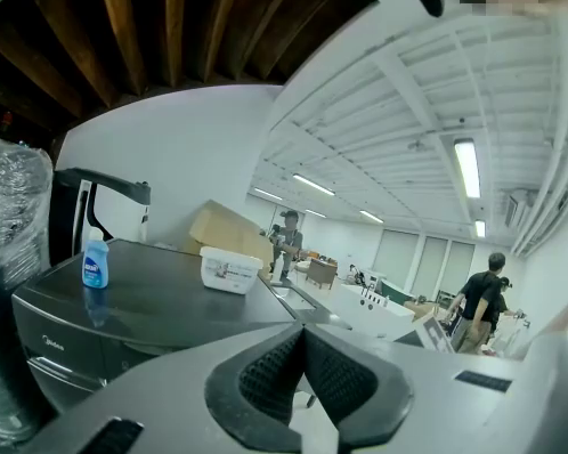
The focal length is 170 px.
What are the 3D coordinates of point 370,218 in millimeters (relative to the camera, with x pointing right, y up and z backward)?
(2678, 300, -4990)

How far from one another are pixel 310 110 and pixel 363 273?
4.51 m

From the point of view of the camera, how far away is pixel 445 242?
3994 mm

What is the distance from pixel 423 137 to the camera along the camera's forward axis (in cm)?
136.7

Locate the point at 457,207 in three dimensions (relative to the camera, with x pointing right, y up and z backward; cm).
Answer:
(347.9, 48.7, -250.4)

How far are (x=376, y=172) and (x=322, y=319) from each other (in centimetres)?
296.1

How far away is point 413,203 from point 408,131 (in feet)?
8.13

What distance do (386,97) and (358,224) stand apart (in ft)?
14.14

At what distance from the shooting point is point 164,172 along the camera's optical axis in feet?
4.18

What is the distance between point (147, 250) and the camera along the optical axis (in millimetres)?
540

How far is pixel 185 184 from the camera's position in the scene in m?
1.39

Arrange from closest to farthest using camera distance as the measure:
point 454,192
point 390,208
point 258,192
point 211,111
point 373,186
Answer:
point 211,111 < point 454,192 < point 373,186 < point 390,208 < point 258,192

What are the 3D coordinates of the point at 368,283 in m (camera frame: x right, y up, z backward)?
(2.516, -1.664, -4.564)

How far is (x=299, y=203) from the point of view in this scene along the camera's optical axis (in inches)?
213.02

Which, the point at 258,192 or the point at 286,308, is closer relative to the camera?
the point at 286,308

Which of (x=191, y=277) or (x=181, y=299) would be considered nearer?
(x=181, y=299)

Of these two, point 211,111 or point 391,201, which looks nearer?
point 211,111

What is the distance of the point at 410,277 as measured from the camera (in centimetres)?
428.9

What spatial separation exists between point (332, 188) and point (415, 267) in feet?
11.50

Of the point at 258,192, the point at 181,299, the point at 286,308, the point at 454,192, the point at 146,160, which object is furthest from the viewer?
the point at 258,192

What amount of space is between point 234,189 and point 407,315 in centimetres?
318.3

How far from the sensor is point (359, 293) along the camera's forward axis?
9.571ft

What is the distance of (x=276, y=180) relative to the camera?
5027 millimetres
